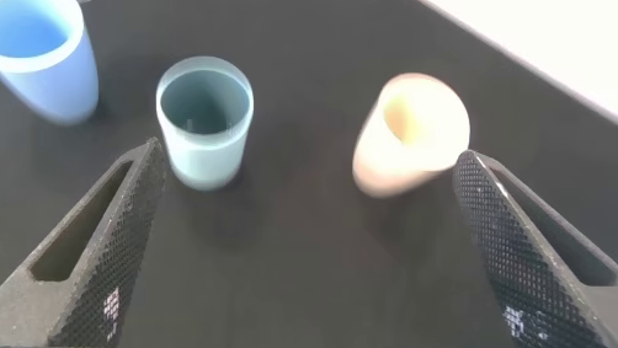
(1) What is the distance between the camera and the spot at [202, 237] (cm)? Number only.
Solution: 35.3
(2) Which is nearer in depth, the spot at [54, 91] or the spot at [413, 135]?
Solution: spot at [54, 91]
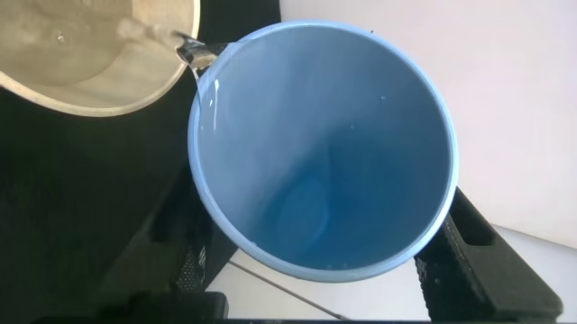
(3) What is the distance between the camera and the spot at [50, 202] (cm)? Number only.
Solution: 17.8
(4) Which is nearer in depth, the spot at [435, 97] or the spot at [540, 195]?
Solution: spot at [435, 97]
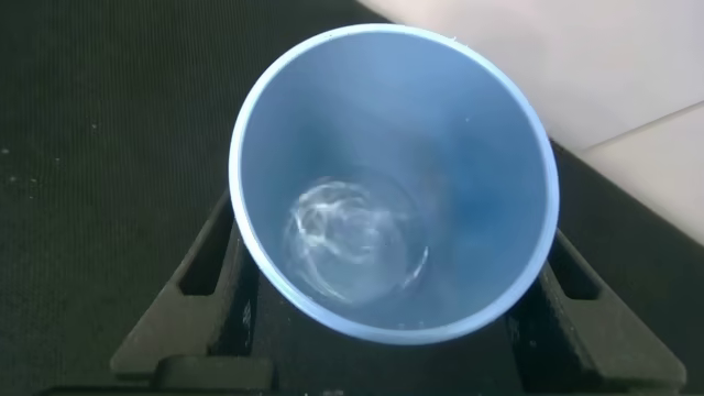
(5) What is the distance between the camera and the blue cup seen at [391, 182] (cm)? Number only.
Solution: 13.1
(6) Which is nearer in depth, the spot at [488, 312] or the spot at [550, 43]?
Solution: spot at [488, 312]
